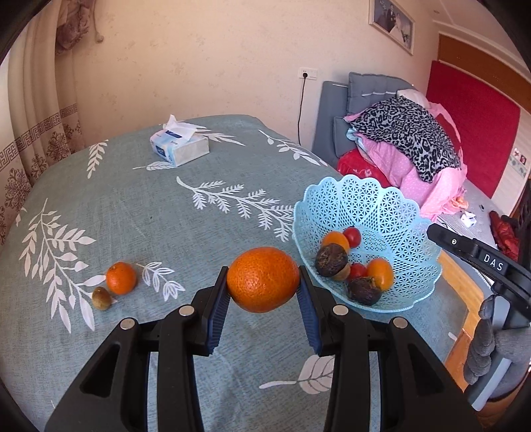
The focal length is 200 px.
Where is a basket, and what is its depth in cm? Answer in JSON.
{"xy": [391, 227], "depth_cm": 28.1}
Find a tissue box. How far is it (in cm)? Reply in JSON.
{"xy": [165, 146], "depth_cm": 37.9}
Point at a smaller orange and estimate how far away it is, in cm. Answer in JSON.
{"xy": [336, 237], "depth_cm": 24.3}
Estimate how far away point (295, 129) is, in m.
1.510
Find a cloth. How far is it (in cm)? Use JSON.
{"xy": [399, 122], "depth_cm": 111.1}
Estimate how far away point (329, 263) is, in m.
0.205
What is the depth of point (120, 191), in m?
0.321
